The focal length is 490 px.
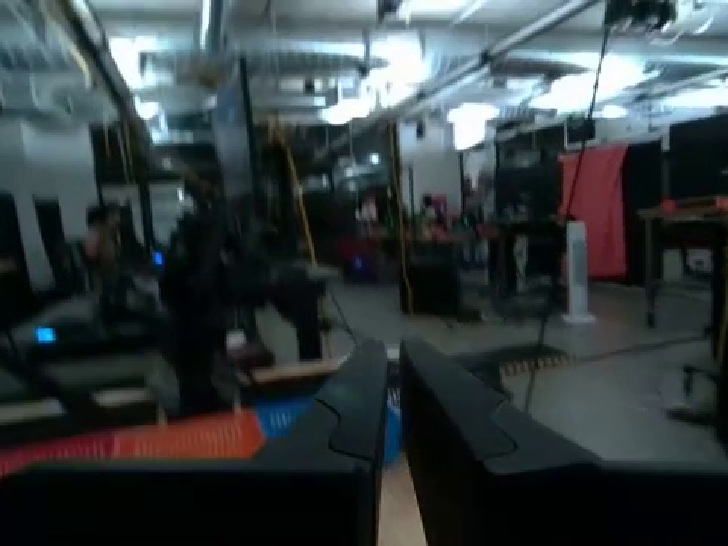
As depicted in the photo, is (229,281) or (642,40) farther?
(642,40)

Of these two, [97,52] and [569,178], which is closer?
[97,52]

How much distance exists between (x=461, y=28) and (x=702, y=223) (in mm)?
2818

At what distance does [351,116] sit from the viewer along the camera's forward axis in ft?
16.80

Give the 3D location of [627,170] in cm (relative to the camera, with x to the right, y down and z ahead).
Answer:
(253.2, -98.7, 482.8)

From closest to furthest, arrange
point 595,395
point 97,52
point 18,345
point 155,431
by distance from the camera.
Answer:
point 155,431, point 18,345, point 595,395, point 97,52

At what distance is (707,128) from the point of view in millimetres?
2554

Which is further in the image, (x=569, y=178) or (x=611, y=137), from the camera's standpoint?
(x=611, y=137)

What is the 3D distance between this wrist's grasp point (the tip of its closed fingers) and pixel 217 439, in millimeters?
507

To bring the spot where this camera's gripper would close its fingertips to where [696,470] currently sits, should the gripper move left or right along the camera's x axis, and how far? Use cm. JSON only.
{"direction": "right", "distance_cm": 1.8}

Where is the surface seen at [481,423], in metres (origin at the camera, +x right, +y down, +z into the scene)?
(0.016, 0.021, 0.068)

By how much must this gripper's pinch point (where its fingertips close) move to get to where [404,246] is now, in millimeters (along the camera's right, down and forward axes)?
(398, -288, 4940)

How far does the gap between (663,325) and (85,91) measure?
523.5 centimetres

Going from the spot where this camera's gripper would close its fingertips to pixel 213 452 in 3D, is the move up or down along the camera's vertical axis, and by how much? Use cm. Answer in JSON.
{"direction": "down", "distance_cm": 18.3}

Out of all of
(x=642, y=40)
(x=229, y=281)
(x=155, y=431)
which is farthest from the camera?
(x=642, y=40)

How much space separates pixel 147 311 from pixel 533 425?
0.80 m

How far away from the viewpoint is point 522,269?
15.972ft

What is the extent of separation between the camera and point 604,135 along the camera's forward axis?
5.16 metres

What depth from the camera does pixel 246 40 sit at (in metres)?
4.38

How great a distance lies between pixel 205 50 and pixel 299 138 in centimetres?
123.2

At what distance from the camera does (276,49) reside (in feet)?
14.88

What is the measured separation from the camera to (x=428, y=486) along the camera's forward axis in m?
0.09

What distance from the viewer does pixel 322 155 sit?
5.09 m

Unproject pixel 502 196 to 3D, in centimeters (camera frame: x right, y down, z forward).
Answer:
(131.7, -72.9, 474.6)

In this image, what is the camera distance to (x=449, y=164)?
5229 millimetres

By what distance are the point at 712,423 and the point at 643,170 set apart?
2993mm

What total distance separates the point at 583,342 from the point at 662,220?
1.04 m
